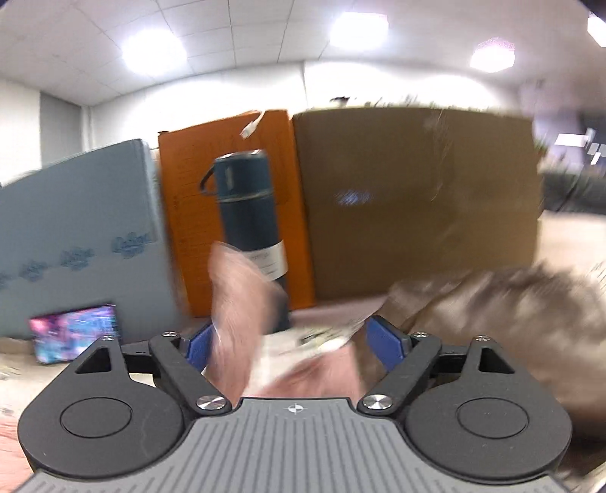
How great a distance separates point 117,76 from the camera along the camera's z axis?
2487 millimetres

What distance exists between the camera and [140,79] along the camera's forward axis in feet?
9.220

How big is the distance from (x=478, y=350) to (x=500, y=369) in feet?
0.034

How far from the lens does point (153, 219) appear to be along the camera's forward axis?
32.7 cm

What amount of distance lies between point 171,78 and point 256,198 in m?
3.979

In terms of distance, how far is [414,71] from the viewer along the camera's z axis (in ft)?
11.443

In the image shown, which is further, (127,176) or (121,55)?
(121,55)

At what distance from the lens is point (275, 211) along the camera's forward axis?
1.009 feet

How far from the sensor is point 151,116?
322.8 centimetres

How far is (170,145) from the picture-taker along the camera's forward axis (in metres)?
0.351

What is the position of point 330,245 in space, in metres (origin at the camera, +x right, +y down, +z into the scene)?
(0.051, -0.008, 0.392)

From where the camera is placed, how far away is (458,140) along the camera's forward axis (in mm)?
337

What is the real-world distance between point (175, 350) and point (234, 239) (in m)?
0.232

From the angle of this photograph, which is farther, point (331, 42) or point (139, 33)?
point (331, 42)

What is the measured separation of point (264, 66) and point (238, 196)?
396.1 centimetres

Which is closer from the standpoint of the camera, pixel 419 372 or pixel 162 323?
pixel 419 372

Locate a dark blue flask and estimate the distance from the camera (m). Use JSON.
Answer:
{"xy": [248, 212], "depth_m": 0.293}

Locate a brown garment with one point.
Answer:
(511,303)

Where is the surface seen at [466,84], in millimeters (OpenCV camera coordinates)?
(2971, -2873, 3579)
